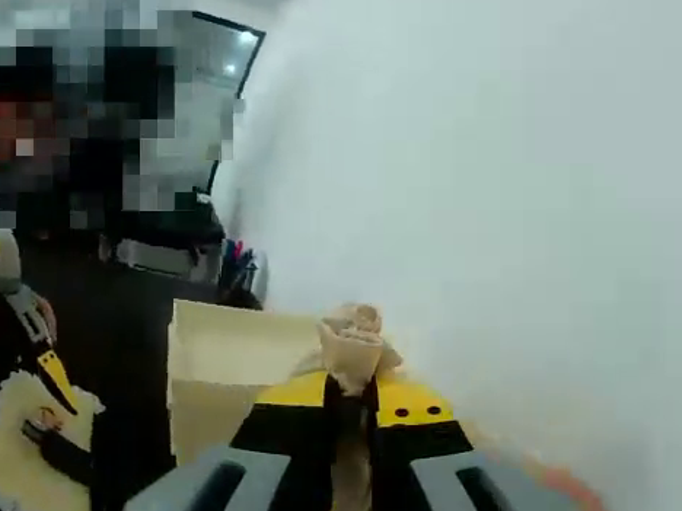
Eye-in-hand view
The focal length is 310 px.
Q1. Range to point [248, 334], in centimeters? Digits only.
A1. 29

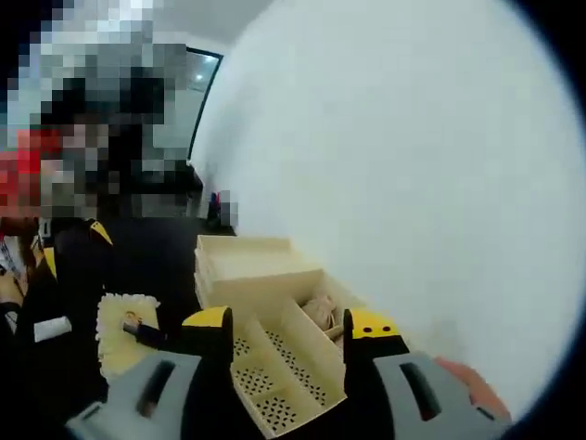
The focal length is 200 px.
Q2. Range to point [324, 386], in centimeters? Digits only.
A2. 22

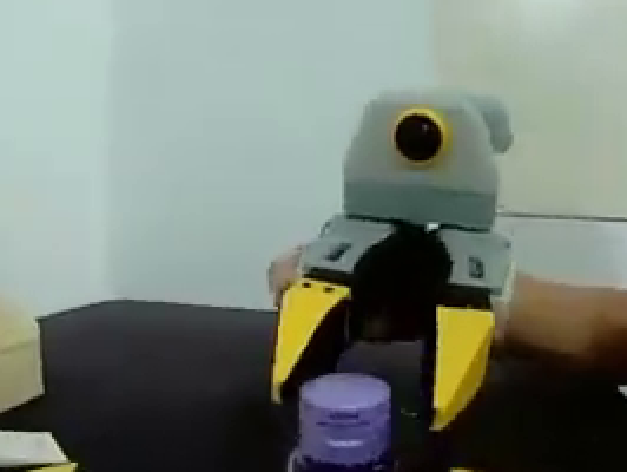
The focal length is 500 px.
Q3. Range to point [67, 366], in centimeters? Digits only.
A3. 43

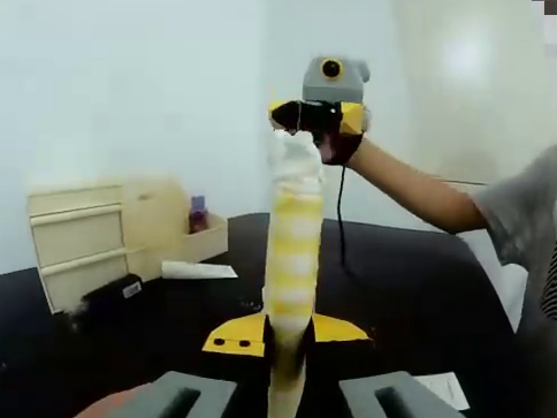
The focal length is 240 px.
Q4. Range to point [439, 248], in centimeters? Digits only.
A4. 47

